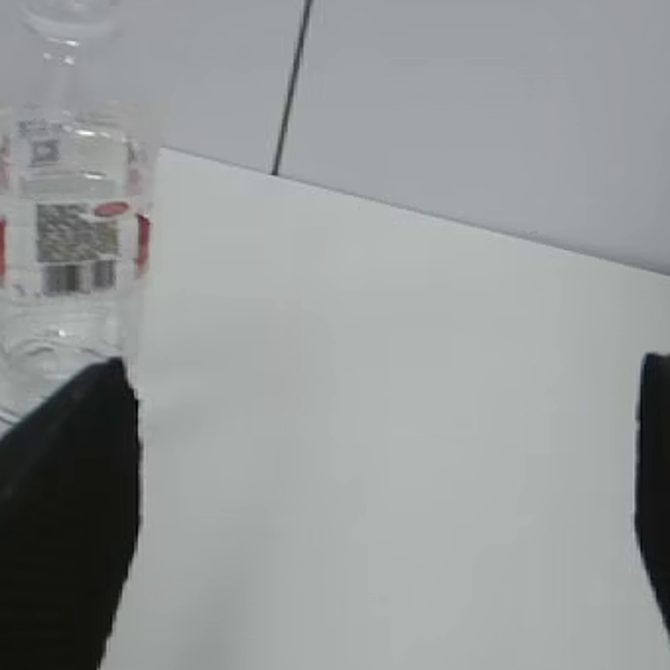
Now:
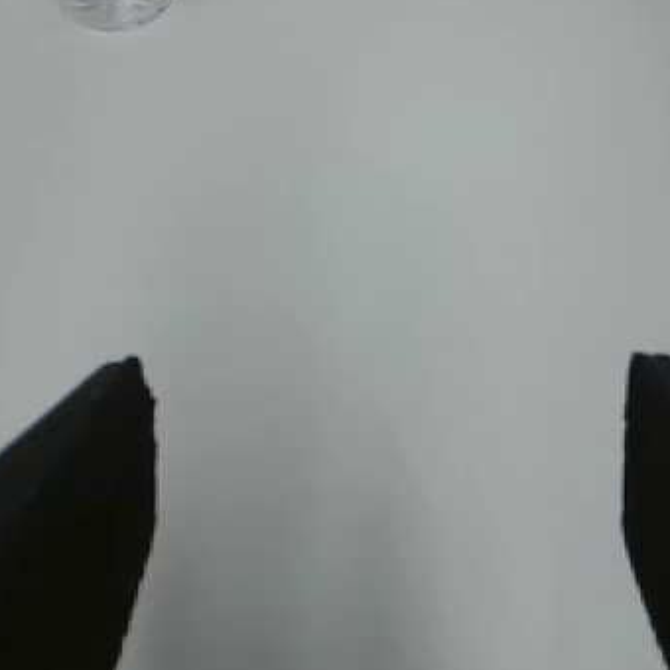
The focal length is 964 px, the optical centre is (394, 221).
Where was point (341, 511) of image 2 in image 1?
out of view
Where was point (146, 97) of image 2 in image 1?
hidden
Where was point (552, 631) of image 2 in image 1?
out of view
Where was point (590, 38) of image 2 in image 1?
[587, 621]
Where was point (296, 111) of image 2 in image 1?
[229, 644]
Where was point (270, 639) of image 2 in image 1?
out of view
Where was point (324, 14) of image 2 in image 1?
[290, 509]
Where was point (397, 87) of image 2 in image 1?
[356, 638]
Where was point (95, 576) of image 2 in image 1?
on the gripper
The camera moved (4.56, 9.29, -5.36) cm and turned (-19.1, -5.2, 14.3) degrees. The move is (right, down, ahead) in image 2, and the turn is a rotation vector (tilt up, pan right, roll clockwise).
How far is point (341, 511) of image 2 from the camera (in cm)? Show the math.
Match in image 1: out of view, so can't triangulate
Depth by eye: about 36.0 cm
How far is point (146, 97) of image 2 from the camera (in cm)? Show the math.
Match in image 1: hidden, so can't triangulate
Depth by eye: about 47.9 cm
